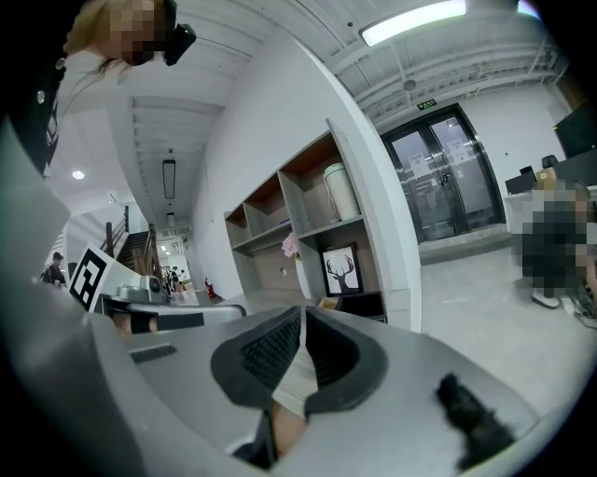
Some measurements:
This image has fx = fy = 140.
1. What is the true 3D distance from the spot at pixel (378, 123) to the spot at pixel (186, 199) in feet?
15.3
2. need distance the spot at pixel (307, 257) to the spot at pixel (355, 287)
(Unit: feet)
0.7
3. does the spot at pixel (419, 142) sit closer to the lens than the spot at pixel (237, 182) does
No
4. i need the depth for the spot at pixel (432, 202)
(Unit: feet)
6.6
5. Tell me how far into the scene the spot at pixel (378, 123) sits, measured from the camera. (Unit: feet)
6.5
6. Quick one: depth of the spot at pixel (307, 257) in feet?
1.7
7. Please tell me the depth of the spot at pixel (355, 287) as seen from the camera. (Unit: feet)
1.6
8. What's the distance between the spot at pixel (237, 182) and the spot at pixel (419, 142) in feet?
10.5
